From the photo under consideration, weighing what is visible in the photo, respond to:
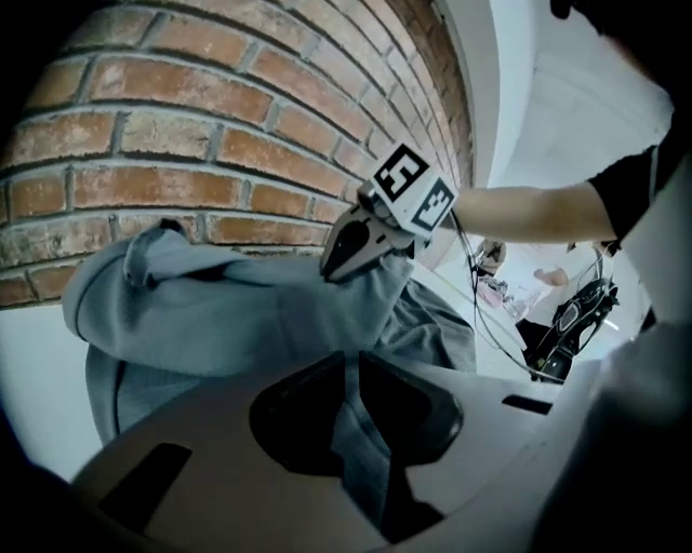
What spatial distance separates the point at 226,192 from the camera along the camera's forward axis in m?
0.18

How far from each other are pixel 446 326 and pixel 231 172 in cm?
39.7

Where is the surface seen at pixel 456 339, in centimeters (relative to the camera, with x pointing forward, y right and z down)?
(22.5, 17.3, 10.6)

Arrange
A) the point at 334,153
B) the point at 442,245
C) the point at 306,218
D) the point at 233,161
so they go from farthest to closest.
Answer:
the point at 442,245 → the point at 306,218 → the point at 334,153 → the point at 233,161

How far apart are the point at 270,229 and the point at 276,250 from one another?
4.7 cm

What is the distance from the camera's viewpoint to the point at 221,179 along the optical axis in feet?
0.53

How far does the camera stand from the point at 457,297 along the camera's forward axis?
56.5 centimetres

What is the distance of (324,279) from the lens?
0.23 meters

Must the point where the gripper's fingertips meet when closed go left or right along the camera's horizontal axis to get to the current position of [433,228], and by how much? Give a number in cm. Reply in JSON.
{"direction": "right", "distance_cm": 8.7}

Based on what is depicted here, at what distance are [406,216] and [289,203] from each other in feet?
0.68

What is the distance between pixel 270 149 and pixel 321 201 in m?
0.14

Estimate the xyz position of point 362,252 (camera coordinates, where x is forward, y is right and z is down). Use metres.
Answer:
(0.199, 0.016, -0.027)

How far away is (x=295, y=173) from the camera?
230mm

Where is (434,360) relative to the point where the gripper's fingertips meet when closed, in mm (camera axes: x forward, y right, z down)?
(69, 99, 56)

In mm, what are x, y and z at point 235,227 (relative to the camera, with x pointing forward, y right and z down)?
(217, -177, -73)

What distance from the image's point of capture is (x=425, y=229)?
164mm

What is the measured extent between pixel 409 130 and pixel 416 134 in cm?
4.3

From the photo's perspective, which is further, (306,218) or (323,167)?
(306,218)

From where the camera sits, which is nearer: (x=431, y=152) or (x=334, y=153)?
(x=334, y=153)

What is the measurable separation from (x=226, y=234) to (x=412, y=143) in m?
0.48

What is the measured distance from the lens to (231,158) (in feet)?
0.51

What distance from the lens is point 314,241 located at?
14.07 inches

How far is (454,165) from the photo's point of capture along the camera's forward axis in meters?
0.61

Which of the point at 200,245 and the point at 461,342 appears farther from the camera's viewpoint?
the point at 461,342

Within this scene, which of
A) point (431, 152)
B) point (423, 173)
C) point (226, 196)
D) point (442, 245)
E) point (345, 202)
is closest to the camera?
point (423, 173)

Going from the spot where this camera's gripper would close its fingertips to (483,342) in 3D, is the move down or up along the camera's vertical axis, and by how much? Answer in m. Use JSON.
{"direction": "down", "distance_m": 0.132}

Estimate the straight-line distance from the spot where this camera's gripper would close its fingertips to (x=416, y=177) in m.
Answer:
0.15
